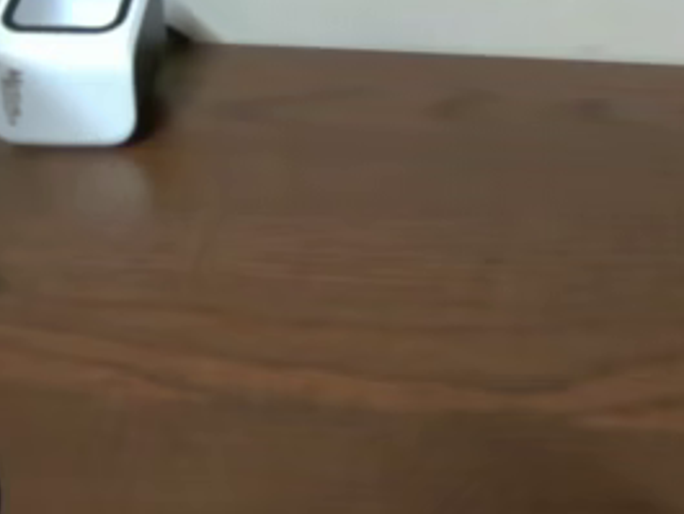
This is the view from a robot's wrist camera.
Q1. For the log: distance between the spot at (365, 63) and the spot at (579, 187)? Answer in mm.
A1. Straight line: 204 millimetres.

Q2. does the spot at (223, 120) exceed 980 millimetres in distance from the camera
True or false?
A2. false

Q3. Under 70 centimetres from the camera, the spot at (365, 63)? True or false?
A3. true

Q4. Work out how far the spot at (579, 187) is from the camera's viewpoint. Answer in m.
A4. 0.45 metres from the camera.

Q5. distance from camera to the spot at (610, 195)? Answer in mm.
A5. 445 millimetres.

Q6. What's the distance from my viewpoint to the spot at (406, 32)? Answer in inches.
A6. Roughly 23 inches.

